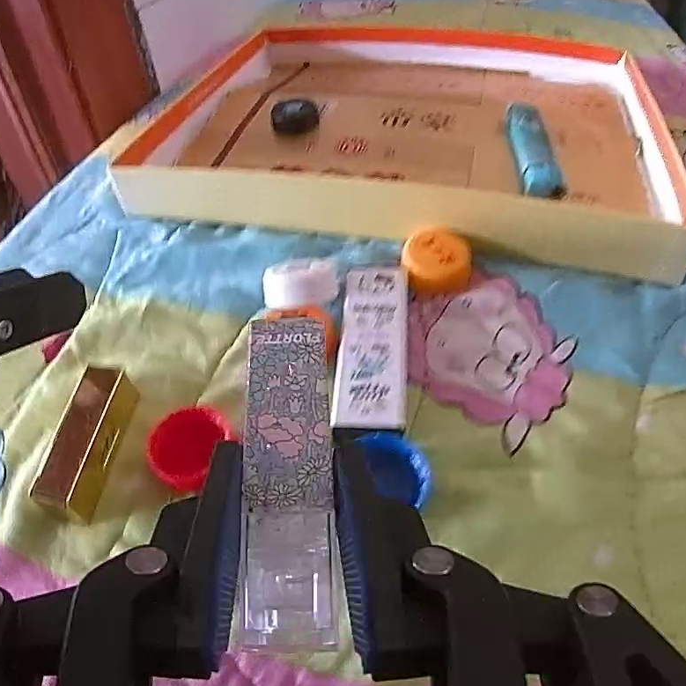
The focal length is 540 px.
A horizontal scan of the image sees the red cap located at 182,442 before the orange cap located at 437,260. At which edge, right or left, does the scan finish? Right.
From which side should air be blown at the red cap located at 182,442 to move it toward the photo's middle, left or right? Left.
